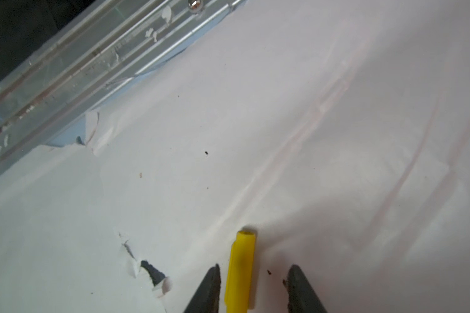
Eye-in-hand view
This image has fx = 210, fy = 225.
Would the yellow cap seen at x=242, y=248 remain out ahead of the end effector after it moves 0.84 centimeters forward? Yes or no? Yes
